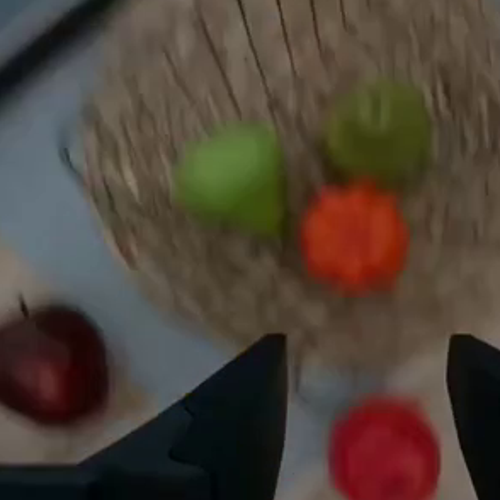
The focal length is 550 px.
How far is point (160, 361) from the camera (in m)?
0.418
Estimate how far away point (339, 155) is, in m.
0.385
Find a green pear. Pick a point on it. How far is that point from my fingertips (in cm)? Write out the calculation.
Where the fingertips would meet: pixel (376, 365), depth: about 11.0 cm
Green pear: pixel (228, 172), depth: about 35.7 cm
Forward = object depth - fingertip depth = 35.7 - 11.0 = 24.7 cm
Right of the fingertips: about -7.2 cm
Down from the fingertips: about -8.1 cm
Straight-line distance = sqrt(forward^2 + right^2 + down^2) = sqrt(24.7^2 + (-7.2)^2 + (-8.1)^2) = 27.0 cm
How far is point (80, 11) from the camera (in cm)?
42.6
